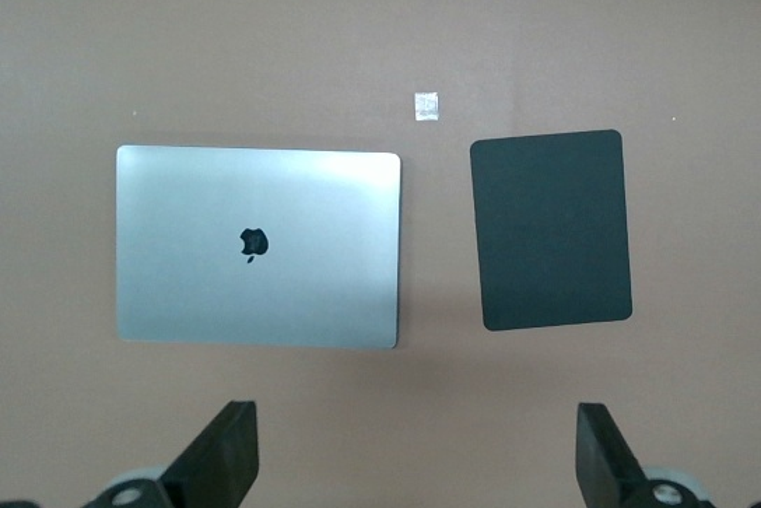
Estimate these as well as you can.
Horizontal move in the image needed to bring the silver laptop to the small white tag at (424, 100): right.
The answer for where the small white tag is vertically in the image relative to the silver laptop is up.
